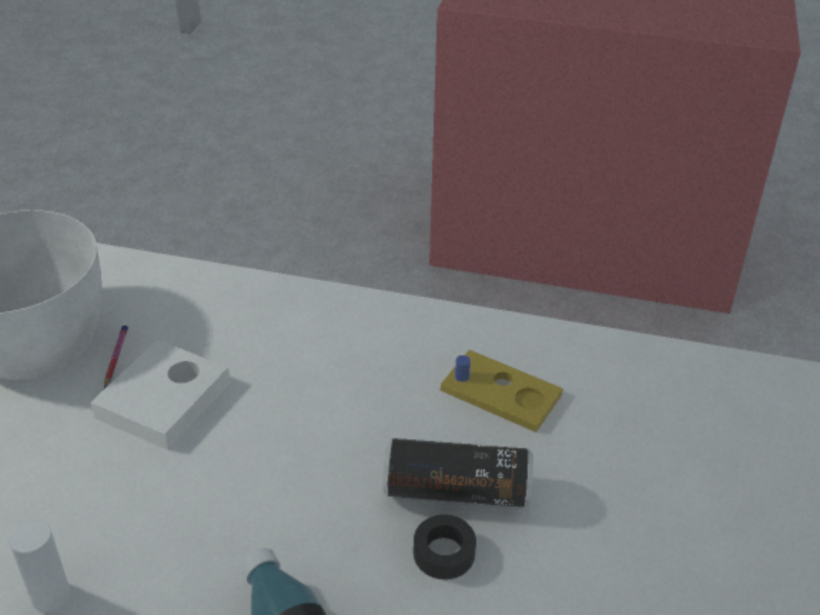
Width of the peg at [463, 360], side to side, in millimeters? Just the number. 15
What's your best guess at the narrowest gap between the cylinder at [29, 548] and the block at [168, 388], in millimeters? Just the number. 159
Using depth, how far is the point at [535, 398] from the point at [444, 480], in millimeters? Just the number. 172
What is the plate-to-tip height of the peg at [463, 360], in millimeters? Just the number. 23
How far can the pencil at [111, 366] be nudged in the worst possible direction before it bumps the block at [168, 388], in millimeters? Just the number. 15
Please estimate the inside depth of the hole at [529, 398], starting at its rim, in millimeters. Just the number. 6
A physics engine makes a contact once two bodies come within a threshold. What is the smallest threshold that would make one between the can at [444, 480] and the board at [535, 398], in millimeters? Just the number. 57
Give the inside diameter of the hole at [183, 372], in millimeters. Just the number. 32
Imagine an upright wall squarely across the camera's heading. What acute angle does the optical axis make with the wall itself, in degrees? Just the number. 49
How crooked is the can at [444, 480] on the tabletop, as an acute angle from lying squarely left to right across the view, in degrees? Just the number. 6
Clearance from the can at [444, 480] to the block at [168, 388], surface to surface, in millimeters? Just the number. 197
